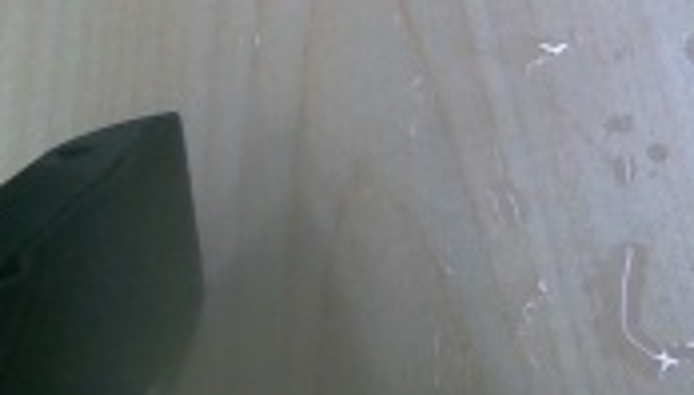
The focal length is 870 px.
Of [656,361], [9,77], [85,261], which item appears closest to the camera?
[85,261]

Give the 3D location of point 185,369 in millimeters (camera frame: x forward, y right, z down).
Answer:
(101, -16, 18)

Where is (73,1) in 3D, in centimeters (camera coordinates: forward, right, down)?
(12.2, -3.5, -2.6)

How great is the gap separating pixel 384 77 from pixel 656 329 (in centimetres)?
4.4

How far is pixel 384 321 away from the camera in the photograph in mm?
98

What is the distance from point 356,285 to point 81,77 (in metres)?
0.05

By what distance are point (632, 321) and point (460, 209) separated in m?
0.02

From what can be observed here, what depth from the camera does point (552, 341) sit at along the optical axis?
9.4 cm

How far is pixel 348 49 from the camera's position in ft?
0.36

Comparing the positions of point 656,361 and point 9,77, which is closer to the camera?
point 656,361

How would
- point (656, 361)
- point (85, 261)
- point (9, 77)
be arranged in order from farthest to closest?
1. point (9, 77)
2. point (656, 361)
3. point (85, 261)

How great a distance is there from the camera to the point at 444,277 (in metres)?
0.10

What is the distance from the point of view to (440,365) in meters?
0.10

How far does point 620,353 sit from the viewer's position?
92 millimetres

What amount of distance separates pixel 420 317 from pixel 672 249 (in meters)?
0.03

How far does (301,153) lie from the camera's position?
0.353ft

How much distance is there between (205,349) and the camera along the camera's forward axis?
10.2 cm

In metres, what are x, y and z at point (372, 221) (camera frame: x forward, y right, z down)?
(0.103, 0.003, 0.003)

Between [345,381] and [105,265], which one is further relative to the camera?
[345,381]

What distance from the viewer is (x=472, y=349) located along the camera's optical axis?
95 millimetres

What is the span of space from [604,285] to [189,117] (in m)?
0.05

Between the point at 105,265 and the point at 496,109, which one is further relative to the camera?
the point at 496,109
